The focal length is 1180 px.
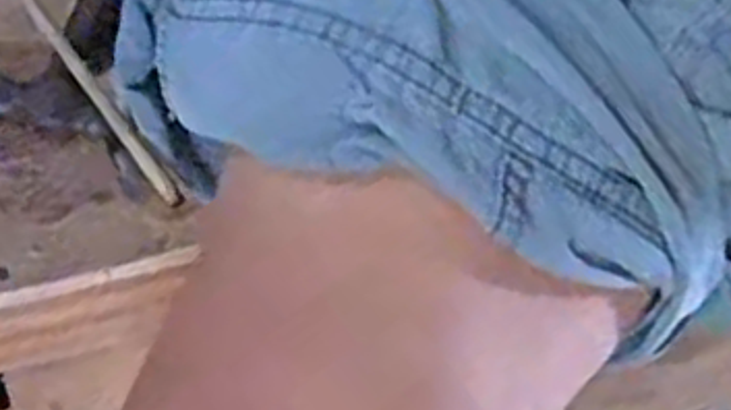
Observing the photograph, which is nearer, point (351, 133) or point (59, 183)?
point (351, 133)

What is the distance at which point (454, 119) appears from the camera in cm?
32.8

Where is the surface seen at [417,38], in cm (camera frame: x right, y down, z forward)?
(1.4, -4.6, 32.9)

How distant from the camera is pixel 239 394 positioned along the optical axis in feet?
1.009

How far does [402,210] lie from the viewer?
1.081 feet

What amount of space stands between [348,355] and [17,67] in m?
0.209

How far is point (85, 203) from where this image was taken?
0.425 metres

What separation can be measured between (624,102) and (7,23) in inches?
9.72

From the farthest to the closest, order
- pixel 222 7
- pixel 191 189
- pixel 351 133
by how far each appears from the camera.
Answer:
pixel 191 189, pixel 222 7, pixel 351 133

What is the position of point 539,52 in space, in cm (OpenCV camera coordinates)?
(4.9, -4.3, 34.5)

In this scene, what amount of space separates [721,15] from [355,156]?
12.7cm

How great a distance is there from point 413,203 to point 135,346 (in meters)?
0.175

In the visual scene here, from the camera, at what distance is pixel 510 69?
339mm

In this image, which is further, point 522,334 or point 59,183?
point 59,183

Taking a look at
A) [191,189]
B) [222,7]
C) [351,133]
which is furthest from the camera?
[191,189]

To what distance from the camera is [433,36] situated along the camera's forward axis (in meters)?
0.330

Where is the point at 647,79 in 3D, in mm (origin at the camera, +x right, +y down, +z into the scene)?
(83, -37, 365)

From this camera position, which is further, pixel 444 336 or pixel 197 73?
pixel 197 73

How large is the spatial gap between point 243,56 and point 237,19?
12 millimetres

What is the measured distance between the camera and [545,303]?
349 millimetres

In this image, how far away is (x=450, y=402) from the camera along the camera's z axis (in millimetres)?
329

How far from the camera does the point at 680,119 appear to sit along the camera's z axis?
0.371m

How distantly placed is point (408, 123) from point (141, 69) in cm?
13.0
